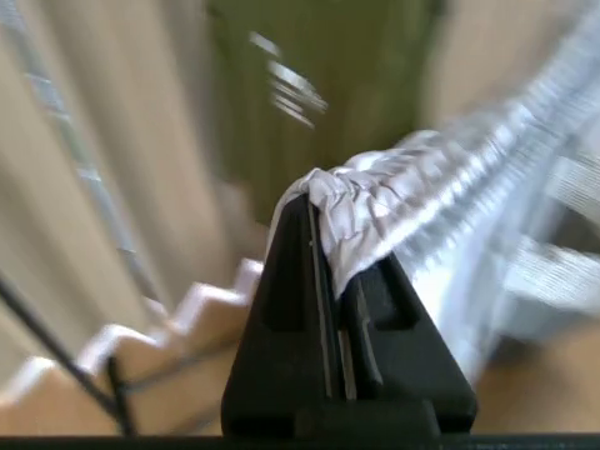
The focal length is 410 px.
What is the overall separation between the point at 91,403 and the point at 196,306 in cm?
35.1

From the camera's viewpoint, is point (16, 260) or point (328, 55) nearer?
point (328, 55)

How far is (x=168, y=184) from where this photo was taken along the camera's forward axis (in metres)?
0.882

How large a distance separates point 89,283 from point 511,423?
104.8cm

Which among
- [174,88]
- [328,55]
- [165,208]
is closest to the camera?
[328,55]

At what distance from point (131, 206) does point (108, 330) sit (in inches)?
18.37

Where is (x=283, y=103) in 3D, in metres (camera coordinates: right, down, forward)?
(-0.025, -0.179, 0.603)

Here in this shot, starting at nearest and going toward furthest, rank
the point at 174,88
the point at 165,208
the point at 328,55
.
the point at 328,55 → the point at 174,88 → the point at 165,208

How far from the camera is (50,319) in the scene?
0.952 meters

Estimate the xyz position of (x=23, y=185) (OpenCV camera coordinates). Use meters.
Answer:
(-0.512, -0.073, 0.750)

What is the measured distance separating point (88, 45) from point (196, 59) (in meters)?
0.177

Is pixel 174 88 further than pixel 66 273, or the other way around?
pixel 66 273

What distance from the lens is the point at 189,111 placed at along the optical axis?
2.581ft

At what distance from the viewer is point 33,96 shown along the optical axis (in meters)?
0.617

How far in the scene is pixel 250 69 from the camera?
58.4cm

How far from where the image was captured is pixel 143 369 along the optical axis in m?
1.079

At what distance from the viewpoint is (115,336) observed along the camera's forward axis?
1.127 metres

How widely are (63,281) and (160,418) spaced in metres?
0.398

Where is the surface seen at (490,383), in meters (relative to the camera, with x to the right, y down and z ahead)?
(0.475, 0.395, 1.031)

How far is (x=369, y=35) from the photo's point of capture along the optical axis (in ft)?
1.591

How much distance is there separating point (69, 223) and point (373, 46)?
67.4 cm

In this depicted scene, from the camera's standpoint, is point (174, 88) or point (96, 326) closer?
point (174, 88)

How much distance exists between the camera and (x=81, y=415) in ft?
3.271
